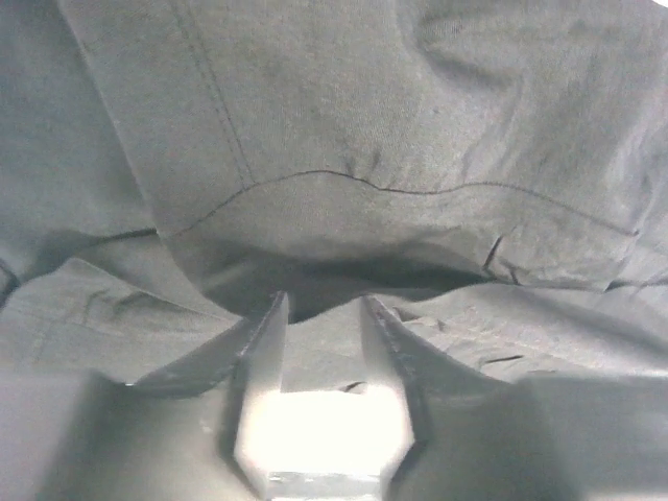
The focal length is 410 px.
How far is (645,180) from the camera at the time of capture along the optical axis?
178 mm

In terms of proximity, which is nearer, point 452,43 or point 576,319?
point 452,43

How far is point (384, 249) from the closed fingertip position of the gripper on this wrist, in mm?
48

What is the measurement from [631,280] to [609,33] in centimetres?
17.9

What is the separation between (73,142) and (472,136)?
136 mm

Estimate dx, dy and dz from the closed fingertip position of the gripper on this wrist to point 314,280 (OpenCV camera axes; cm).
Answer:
(-0.4, -0.7, 3.3)

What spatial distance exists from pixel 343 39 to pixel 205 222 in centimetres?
7.6

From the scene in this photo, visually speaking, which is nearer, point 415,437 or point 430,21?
point 415,437

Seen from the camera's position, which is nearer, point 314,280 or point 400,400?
point 400,400

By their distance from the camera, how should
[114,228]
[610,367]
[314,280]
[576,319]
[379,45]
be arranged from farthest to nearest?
[610,367] → [576,319] → [314,280] → [114,228] → [379,45]

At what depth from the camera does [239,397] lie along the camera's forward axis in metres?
0.075

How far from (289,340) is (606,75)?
181mm

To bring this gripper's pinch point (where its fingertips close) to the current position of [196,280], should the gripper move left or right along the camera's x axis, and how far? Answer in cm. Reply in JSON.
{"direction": "left", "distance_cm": 4.8}

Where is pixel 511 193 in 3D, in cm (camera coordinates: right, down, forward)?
(7.9, -2.6, 17.2)

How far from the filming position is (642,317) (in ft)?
0.933

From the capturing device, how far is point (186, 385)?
0.068 metres

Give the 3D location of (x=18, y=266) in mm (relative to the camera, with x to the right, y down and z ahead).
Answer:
(-118, 5, 155)

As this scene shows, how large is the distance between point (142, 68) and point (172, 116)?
0.049ft

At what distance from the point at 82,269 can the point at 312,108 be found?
0.361 ft

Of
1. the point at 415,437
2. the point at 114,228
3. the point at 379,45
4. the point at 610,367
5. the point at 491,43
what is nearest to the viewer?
the point at 415,437

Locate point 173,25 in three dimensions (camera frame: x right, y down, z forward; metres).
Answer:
(-0.038, -0.057, 0.101)

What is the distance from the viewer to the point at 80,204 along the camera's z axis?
14.8 cm

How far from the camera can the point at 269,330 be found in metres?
0.110

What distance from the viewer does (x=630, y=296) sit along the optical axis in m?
0.270

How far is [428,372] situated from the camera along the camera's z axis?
78 millimetres

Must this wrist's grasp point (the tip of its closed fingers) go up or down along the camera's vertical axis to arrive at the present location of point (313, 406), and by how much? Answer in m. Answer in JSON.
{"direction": "down", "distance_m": 0.089}

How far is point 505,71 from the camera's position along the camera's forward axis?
141 millimetres
